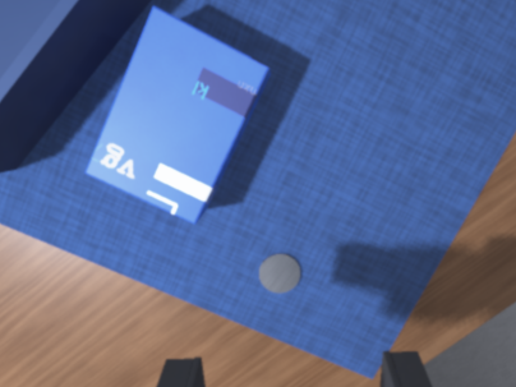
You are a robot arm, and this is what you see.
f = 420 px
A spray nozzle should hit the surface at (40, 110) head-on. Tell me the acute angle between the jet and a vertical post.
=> approx. 90°
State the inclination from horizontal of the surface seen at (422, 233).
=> approx. 0°
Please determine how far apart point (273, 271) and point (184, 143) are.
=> approx. 3.3 in
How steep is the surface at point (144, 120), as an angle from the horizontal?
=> approx. 0°
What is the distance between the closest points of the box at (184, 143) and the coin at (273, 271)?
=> approx. 1.6 in
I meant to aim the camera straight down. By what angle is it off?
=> approx. 11°
